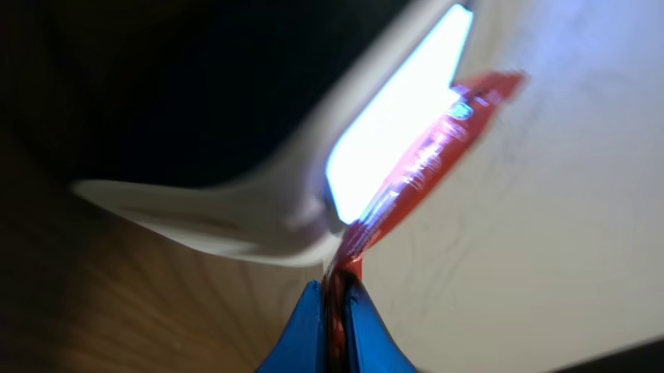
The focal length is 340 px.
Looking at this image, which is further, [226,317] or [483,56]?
[226,317]

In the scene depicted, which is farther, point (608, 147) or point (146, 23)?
point (608, 147)

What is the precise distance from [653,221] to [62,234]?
31.6 cm

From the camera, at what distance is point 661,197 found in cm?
20.5

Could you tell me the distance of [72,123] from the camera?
3.39 inches

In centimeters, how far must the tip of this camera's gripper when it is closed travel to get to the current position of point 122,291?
8.1

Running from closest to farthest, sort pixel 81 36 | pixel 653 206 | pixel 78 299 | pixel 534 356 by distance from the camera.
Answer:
pixel 81 36, pixel 78 299, pixel 653 206, pixel 534 356

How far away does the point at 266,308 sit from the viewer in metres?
0.30

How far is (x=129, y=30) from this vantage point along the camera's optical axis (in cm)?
9.3

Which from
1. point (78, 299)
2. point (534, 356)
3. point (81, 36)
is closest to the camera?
point (81, 36)

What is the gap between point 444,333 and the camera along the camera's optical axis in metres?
0.52

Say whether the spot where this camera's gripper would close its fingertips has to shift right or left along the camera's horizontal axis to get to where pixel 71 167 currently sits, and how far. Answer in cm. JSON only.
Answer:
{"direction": "left", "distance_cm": 6.9}

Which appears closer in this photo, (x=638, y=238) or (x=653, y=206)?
(x=653, y=206)

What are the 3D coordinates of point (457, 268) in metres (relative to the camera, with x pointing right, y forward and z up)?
(0.136, 0.358, -0.089)

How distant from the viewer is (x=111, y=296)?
0.387 feet

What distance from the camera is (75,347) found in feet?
0.36

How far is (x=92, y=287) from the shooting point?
10.9 cm

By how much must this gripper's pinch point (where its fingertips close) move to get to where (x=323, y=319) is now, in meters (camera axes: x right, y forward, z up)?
(-0.001, -0.025, 0.007)

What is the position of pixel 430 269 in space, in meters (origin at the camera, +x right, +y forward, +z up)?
(0.114, 0.381, -0.096)

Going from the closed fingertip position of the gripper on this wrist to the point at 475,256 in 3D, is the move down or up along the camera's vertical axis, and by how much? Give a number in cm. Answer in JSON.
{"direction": "down", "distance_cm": 3.5}

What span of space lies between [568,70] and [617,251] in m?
0.17

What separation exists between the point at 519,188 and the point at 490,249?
9.1cm

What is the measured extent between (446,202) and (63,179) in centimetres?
25.6

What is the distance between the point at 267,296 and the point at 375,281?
8.30 inches

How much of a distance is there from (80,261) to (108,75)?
0.06 metres

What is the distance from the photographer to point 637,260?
25.4 cm

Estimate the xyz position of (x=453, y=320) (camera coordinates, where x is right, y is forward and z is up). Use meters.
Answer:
(0.176, 0.472, -0.192)
